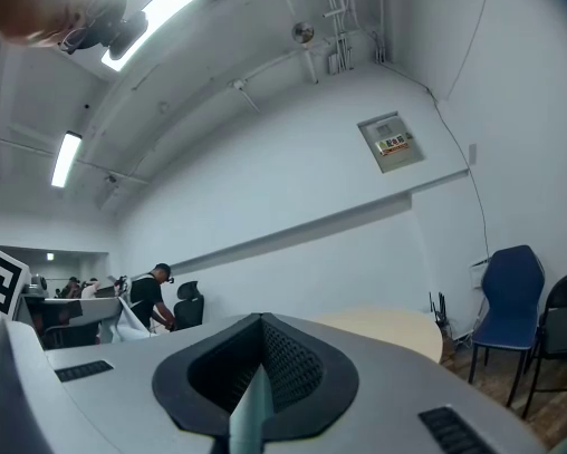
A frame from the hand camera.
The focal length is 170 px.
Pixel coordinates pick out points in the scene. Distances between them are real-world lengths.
The vector from the spot at pixel (x=251, y=152) to the spot at pixel (x=224, y=283) has a length of 151 cm.
In this image, the depth of the spot at pixel (x=243, y=176) is roughly 170 cm.
From the viewpoint of this photo, the spot at pixel (x=251, y=152) is 171 cm away.
